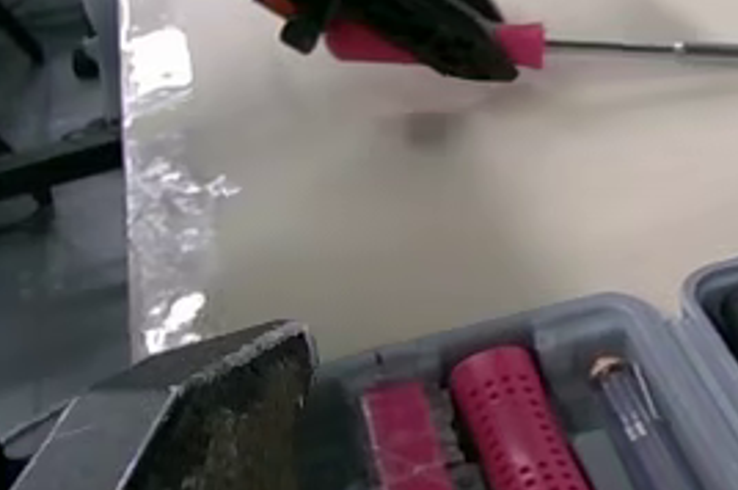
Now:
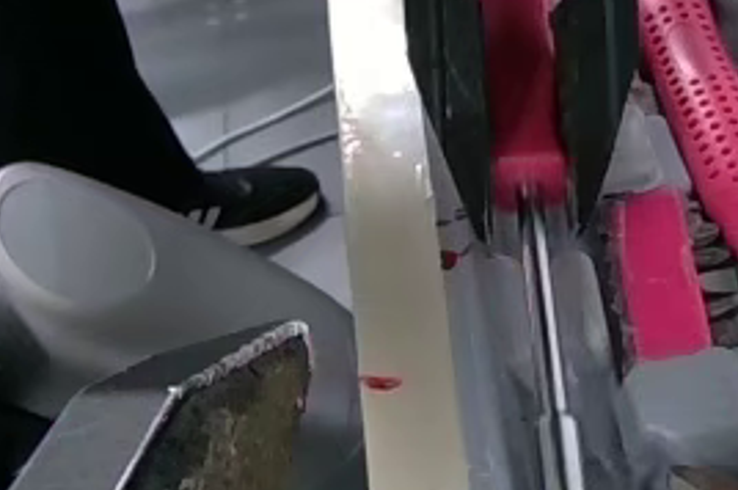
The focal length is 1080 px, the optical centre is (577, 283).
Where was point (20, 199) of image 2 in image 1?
out of view
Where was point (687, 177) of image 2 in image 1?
out of view
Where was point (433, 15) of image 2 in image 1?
hidden
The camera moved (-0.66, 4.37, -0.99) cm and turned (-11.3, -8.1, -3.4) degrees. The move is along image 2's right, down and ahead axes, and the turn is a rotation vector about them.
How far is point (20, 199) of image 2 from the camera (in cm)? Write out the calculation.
Same point in image 1: out of view, so can't triangulate
Depth by eye ≈ 35.2 cm
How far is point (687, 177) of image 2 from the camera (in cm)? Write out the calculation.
Same point in image 1: out of view, so can't triangulate
Depth by eye ≈ 25.6 cm
